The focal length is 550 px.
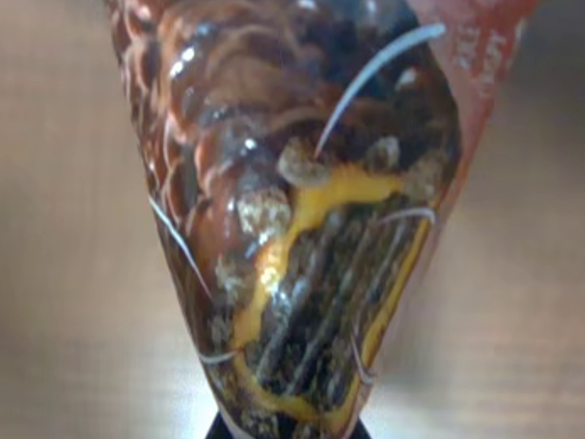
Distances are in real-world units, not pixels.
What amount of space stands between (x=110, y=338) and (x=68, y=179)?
0.062 metres

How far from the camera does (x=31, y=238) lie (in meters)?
0.205

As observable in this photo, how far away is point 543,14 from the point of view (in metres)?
0.185

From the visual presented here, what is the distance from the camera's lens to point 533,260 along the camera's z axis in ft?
0.619

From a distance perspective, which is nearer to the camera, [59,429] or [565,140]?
[565,140]

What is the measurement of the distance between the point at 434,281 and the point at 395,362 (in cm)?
3.2

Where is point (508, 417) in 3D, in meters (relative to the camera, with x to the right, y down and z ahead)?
(0.074, 0.068, 0.191)

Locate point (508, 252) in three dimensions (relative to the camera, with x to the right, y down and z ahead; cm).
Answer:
(7.3, 1.1, 18.9)

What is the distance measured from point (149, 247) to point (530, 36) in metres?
0.152

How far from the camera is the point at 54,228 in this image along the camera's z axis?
0.668 feet

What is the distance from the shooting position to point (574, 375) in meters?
0.189

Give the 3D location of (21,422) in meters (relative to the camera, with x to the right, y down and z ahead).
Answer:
(-0.105, 0.078, 0.208)

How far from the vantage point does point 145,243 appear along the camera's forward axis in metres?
0.201

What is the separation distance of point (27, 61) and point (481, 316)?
190mm

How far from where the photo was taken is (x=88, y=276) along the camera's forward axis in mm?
203

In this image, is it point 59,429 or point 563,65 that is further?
point 59,429

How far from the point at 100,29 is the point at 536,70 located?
156 millimetres

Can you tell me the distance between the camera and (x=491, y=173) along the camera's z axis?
189 mm

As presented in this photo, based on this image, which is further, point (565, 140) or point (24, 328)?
point (24, 328)

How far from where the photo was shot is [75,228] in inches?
7.99

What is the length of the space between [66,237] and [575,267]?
7.15 inches
